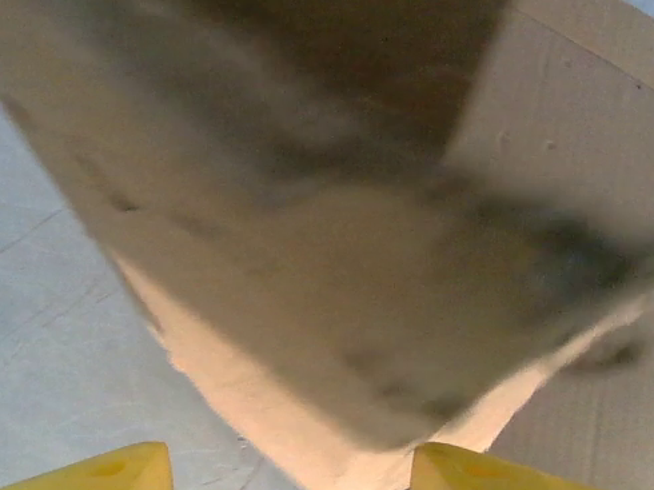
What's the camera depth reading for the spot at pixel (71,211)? roughly 18.9 cm
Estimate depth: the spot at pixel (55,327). roughly 17.3 cm
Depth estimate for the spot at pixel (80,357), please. roughly 17.3 cm
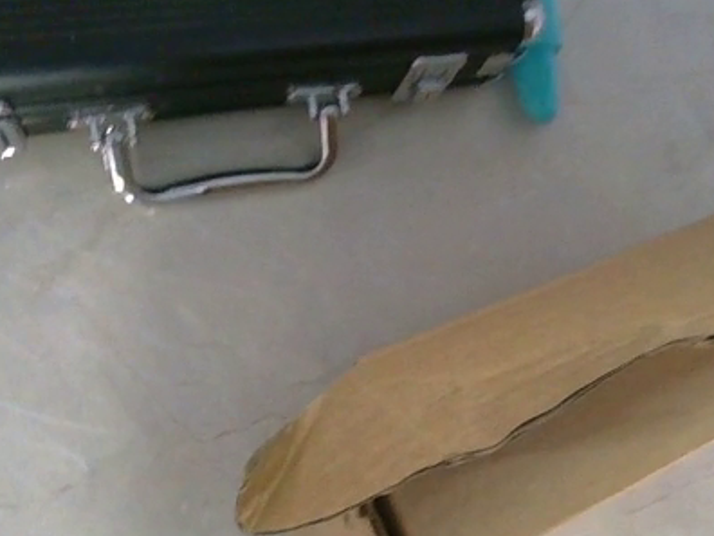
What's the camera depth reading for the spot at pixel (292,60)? roughly 30.2 cm
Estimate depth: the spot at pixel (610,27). roughly 41.6 cm
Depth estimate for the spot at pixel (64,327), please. roughly 31.4 cm
